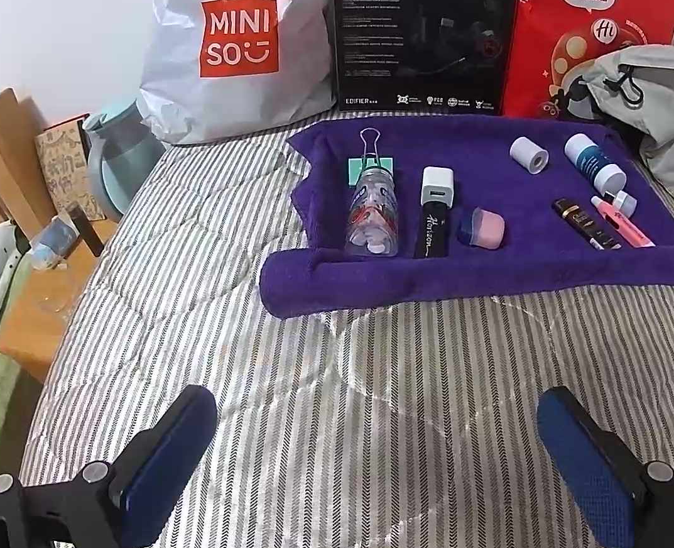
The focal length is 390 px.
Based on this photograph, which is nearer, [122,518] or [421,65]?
[122,518]

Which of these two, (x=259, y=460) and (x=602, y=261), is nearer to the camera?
(x=259, y=460)

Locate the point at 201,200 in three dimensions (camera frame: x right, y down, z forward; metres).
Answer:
(-0.142, -0.076, 0.381)

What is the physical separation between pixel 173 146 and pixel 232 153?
10.5 centimetres

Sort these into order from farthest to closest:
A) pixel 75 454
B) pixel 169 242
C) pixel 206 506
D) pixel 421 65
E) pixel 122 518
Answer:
pixel 421 65 > pixel 169 242 > pixel 75 454 > pixel 206 506 > pixel 122 518

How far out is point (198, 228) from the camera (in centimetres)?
35.3

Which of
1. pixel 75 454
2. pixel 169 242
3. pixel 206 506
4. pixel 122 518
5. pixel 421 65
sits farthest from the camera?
pixel 421 65

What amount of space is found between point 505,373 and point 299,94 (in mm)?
372

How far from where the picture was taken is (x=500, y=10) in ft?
1.107

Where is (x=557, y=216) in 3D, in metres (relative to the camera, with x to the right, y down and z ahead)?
(0.202, -0.054, 0.312)

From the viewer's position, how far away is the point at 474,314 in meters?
0.261

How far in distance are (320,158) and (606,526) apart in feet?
1.095

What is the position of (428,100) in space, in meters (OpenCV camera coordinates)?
(0.112, -0.220, 0.445)

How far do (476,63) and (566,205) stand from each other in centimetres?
21.8

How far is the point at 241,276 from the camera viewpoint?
1.008ft

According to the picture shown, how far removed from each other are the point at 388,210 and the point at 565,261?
138 millimetres

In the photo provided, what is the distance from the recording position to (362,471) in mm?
200

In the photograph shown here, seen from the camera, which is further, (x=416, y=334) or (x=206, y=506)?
(x=416, y=334)

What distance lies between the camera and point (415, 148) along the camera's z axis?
0.385 m

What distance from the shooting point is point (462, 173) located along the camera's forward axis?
360 millimetres

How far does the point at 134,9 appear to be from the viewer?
0.425m

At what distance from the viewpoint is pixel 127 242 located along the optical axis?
35.1 cm

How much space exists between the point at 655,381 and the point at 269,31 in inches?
18.12
